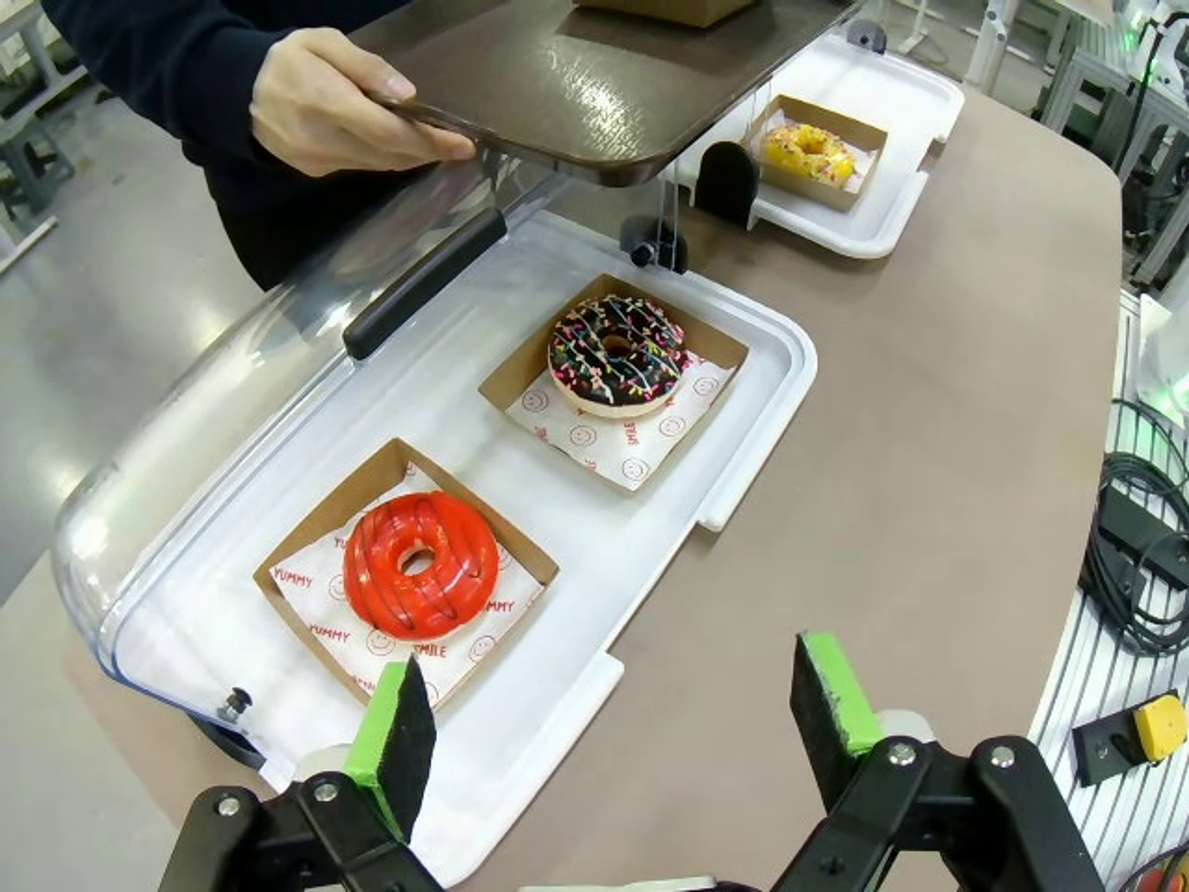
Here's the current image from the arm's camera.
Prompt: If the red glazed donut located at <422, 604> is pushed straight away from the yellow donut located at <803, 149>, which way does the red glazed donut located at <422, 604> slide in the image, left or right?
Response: left

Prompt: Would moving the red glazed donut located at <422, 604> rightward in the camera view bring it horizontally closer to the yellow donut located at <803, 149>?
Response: yes

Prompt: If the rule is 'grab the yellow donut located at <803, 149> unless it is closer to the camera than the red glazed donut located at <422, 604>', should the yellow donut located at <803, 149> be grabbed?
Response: yes

